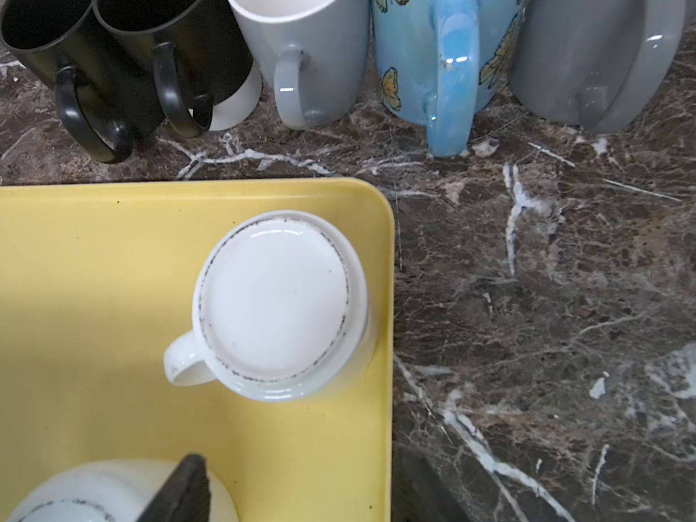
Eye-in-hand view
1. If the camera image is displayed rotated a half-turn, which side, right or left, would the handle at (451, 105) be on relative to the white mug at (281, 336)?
left
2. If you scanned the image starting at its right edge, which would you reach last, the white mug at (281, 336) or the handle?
the white mug
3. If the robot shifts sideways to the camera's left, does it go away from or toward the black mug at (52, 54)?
toward
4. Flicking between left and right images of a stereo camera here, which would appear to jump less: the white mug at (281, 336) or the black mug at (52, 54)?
the black mug
